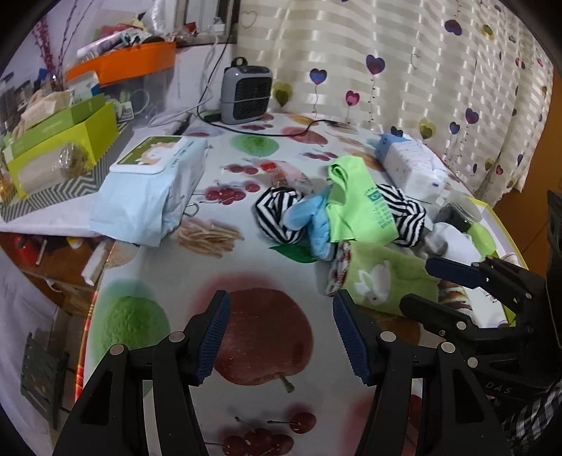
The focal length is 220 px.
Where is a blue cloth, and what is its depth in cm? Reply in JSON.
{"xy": [309, 213], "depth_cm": 18.0}
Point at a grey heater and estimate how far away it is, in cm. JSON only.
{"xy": [246, 84], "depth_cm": 34.4}
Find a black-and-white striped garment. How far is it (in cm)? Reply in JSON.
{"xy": [408, 214], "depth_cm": 22.8}
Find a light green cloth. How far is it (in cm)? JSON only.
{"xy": [358, 211], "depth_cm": 19.8}
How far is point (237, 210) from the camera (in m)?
0.239
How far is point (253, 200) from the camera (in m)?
0.253
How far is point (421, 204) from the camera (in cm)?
31.3
